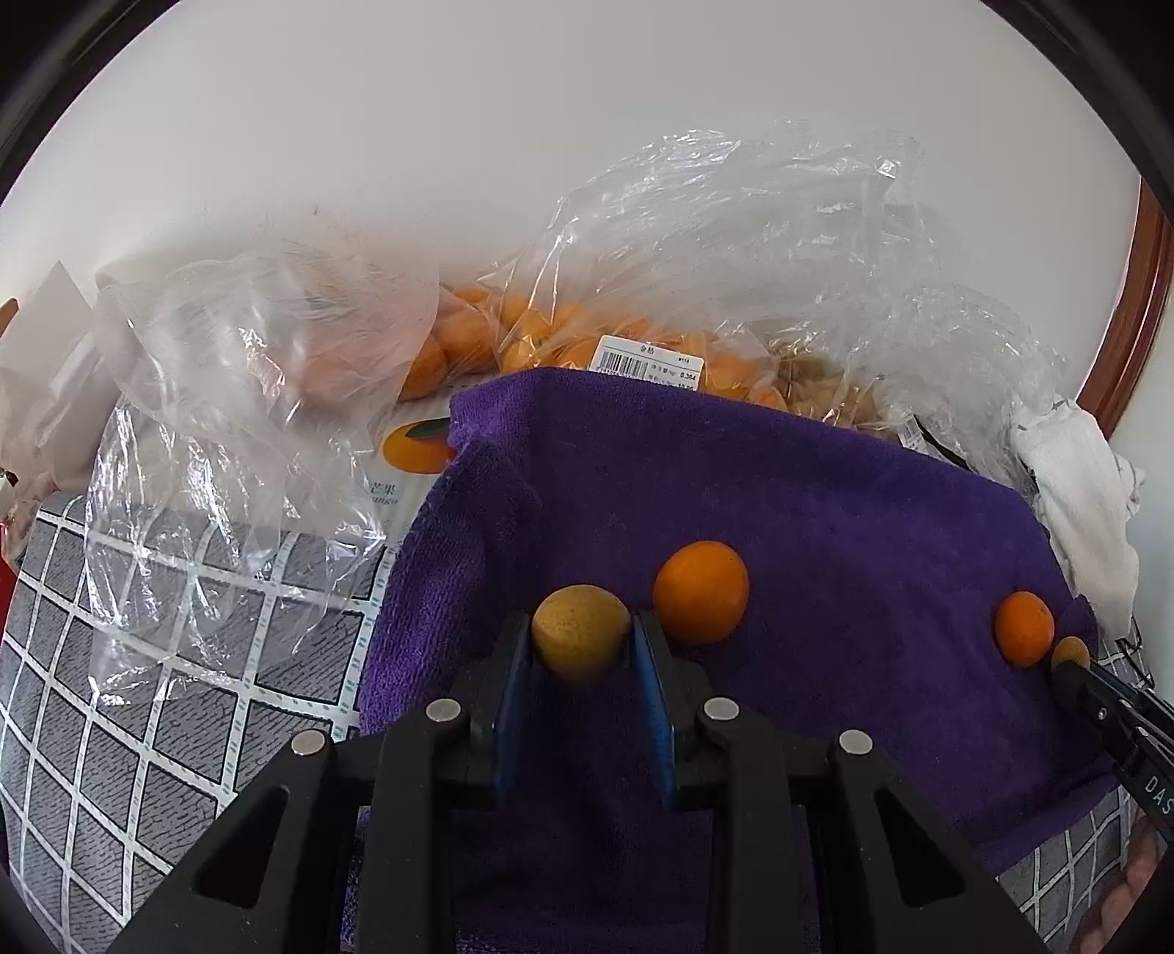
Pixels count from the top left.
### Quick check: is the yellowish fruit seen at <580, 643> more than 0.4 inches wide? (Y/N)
Y

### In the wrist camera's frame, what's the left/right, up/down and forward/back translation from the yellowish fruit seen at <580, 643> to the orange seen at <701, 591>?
1.5 inches right, 0.3 inches up, 1.0 inches forward

